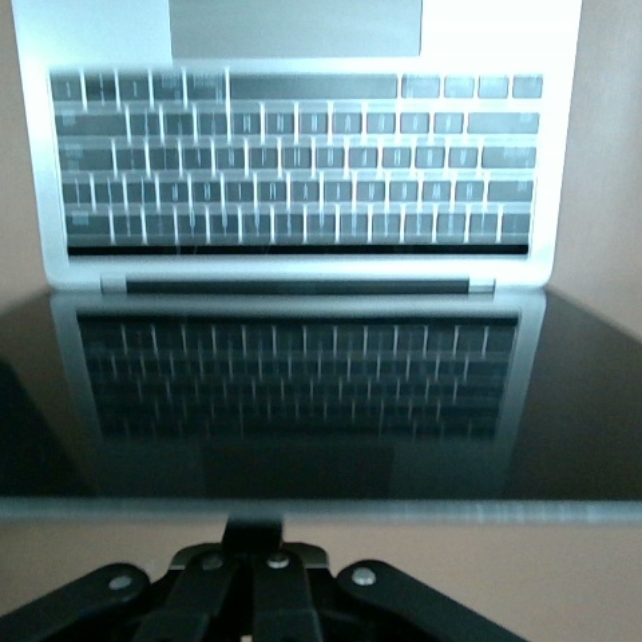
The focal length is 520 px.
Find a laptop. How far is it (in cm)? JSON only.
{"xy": [256, 143], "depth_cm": 28.9}
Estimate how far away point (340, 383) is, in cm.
18.9
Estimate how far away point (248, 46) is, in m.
0.278
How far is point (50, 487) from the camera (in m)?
0.128
